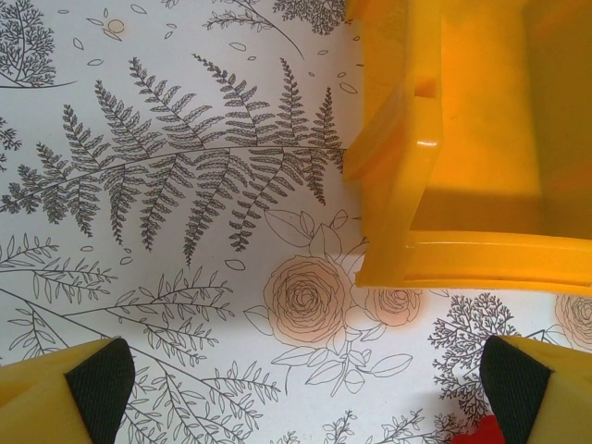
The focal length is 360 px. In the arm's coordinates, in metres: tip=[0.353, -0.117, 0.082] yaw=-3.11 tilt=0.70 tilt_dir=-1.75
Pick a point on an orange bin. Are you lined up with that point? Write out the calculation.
Orange bin: at (469, 157)
Going straight down, the gripper lands at: (278, 336)
Offset right in the picture ≈ 0.100 m
Offset up in the picture ≈ 0.088 m
Picture right, in the arm's axes = (cos(yaw), sin(yaw)) = (cos(-3.11), sin(-3.11)) = (-1.000, -0.032)
Picture up, in the arm's axes = (-sin(yaw), cos(yaw)) = (0.032, -1.000)
Move = offset right · picture right + offset up · picture up = 0.100 · (-1.000, -0.032) + 0.088 · (0.032, -1.000) = (-0.097, -0.091) m
New position = tip + move = (0.353, -0.117) + (-0.097, -0.091) = (0.256, -0.208) m
Distance to move = √((-0.097)² + (-0.091)²) = 0.133 m
Lined up (within 0.02 m)? 0.133 ≥ 0.02, so no
